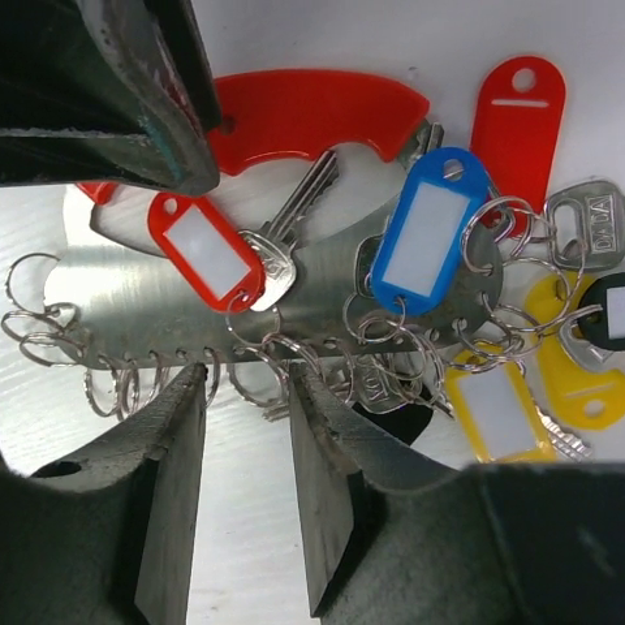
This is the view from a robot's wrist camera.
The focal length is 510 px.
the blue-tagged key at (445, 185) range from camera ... 14.0 centimetres
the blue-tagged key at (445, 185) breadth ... 2.0 centimetres
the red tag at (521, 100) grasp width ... 2.2 centimetres
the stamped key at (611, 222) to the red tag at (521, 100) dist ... 4.2 centimetres
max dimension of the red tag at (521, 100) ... 3.7 centimetres
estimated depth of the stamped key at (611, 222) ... 13.9 centimetres
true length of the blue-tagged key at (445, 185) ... 4.9 centimetres
